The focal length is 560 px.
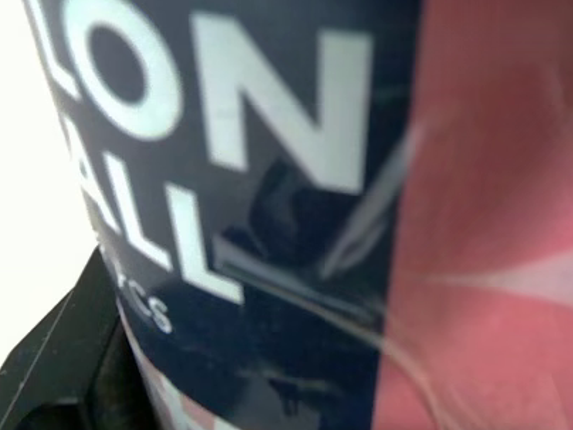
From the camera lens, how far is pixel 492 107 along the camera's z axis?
36mm

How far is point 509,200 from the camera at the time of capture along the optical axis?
4.1 centimetres

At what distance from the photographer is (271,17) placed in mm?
36

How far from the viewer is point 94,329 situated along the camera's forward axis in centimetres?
6.7

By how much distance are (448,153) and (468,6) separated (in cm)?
1.0

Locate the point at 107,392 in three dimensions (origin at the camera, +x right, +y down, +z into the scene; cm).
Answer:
(-2.0, 1.9, 6.4)

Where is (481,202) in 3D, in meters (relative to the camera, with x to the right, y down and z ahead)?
(0.015, -0.001, 0.041)

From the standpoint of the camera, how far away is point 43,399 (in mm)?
61

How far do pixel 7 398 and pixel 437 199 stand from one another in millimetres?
50

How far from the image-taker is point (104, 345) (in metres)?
0.065

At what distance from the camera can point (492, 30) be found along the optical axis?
1.32 inches

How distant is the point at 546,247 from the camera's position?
43mm

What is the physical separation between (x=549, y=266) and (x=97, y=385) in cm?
4.7

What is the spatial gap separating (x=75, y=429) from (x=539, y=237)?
0.167ft

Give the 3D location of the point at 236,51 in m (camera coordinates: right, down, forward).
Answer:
(-0.003, -0.011, 0.038)

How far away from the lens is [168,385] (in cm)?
6.3
